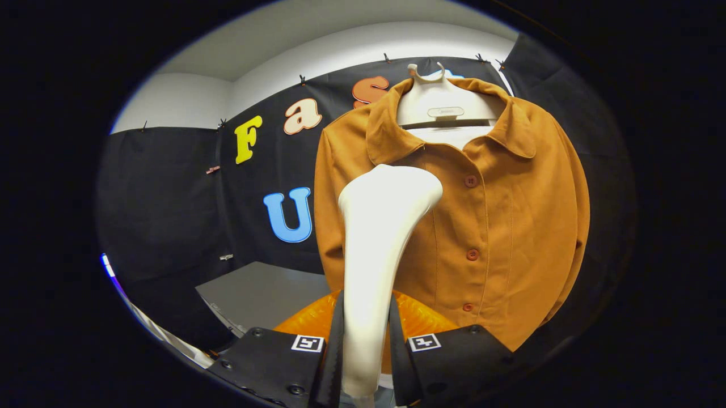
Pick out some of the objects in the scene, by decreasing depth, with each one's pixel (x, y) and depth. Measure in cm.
blue letter U: [273, 202]; 93.6 cm
yellow letter F: [245, 133]; 91.7 cm
black curtain: [281, 162]; 88.6 cm
white clothes hanger: [435, 110]; 19.7 cm

